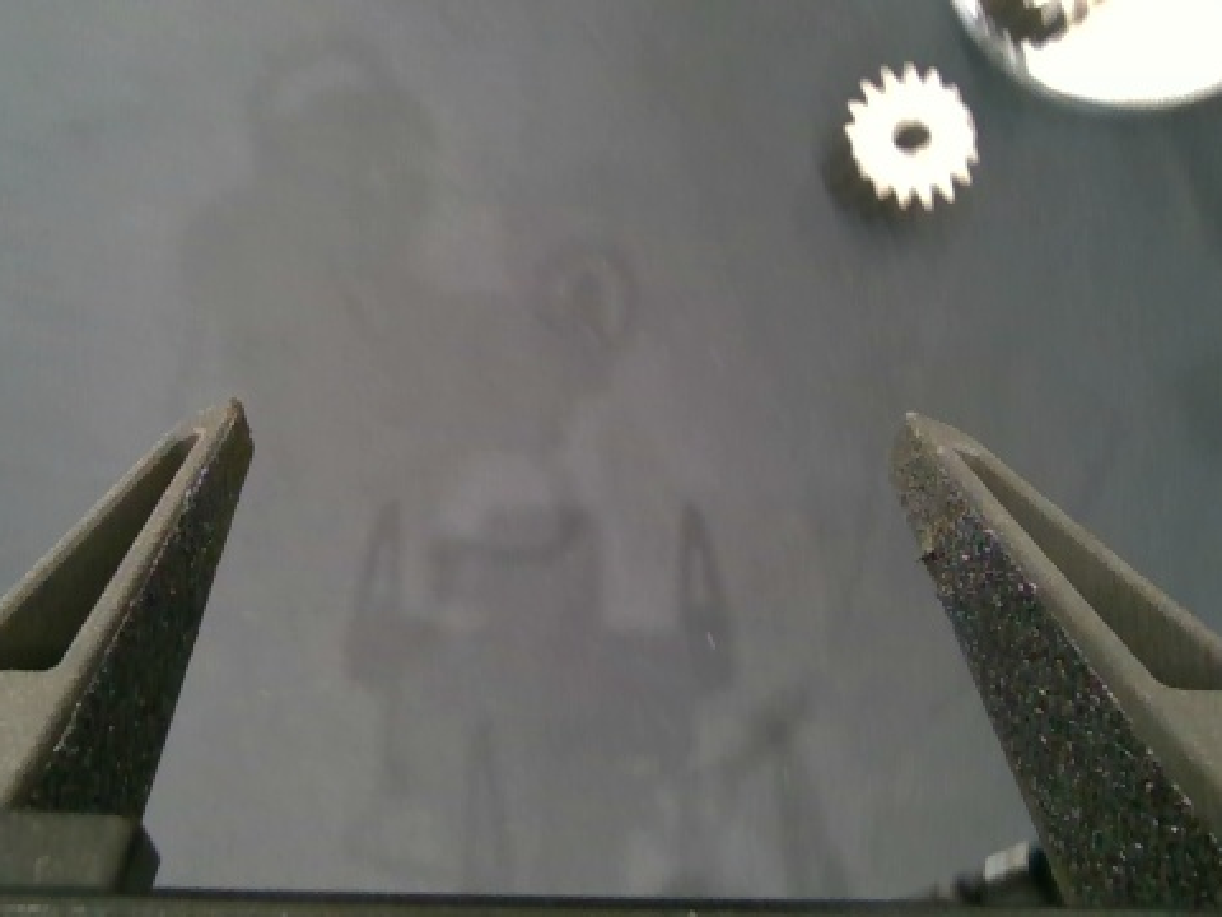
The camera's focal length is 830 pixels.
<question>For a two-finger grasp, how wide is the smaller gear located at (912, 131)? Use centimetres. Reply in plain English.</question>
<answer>Edge to edge, the smaller gear located at (912, 131) spans 4.3 centimetres.</answer>
